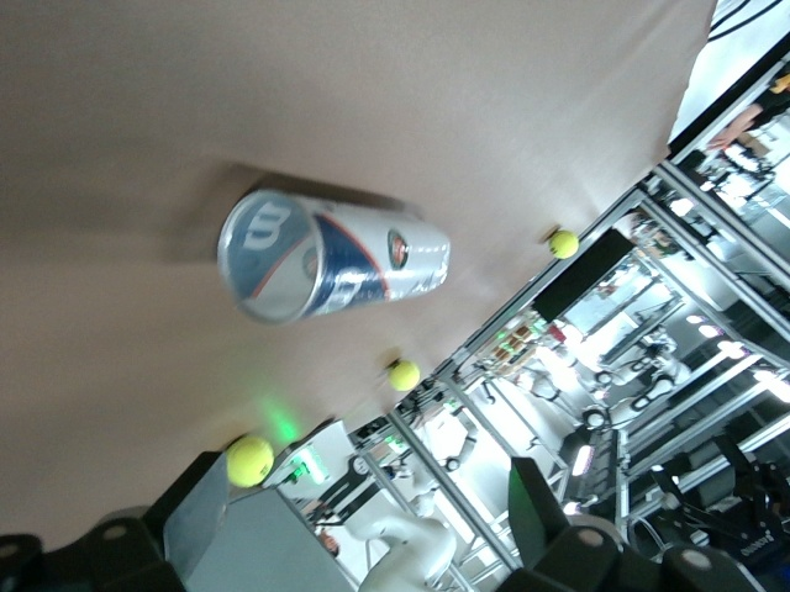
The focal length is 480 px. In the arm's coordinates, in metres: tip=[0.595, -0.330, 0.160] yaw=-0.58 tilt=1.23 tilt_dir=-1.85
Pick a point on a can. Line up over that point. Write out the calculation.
Can: at (363, 262)
Where the gripper would land: (124, 163)
Offset right in the image ~ 0.076 m
Offset up in the image ~ -0.107 m
Image right, in the arm's axes = (cos(yaw), sin(yaw)) = (cos(-0.58), sin(-0.58)) = (0.836, -0.548)
Image up, in the arm's axes = (-sin(yaw), cos(yaw)) = (0.548, 0.836)
Move = offset right * image right + offset up * image up = 0.076 * (0.836, -0.548) + (-0.107) * (0.548, 0.836) = (0.005, -0.131) m
Target = tip + move = (0.595, -0.330) + (0.005, -0.131) = (0.600, -0.461) m
Length of the move = sqrt(0.005**2 + (-0.131)**2) = 0.131 m
Lined up to begin with (within 0.02 m)? 0.131 >= 0.02, so no
